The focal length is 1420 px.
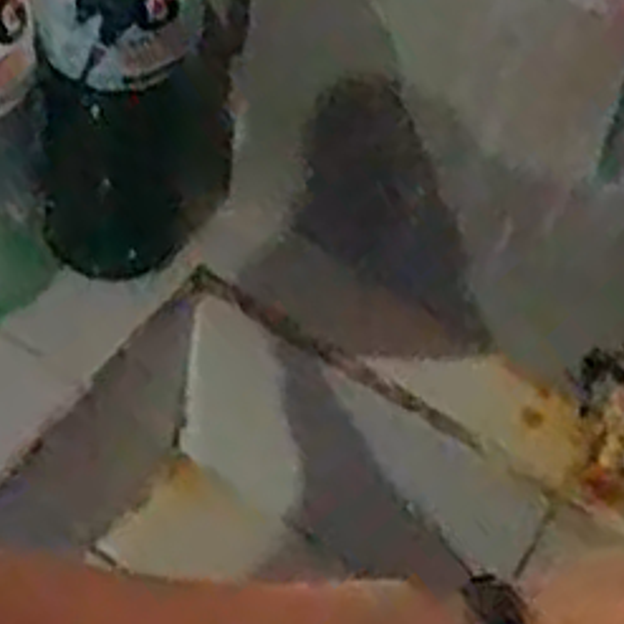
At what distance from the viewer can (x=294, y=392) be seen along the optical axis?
3.024 feet

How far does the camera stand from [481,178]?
0.816 m

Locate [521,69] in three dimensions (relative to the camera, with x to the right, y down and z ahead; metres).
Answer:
(0.110, -0.128, 0.746)

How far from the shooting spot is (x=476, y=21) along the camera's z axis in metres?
0.735

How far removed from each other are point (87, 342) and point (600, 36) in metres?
0.353

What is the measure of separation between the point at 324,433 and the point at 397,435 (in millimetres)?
48

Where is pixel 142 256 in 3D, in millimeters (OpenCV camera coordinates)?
(-108, -36, 899)

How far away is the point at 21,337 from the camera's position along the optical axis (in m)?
0.857

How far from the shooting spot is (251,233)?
0.924m

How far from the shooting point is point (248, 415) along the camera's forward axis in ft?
3.397

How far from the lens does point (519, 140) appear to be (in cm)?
78.4

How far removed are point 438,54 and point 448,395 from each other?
231 mm

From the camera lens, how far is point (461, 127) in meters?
0.796

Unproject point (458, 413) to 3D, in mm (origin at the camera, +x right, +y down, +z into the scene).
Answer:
(91, 63, 890)

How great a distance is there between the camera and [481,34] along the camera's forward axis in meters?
0.739

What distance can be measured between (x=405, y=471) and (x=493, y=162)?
8.29 inches
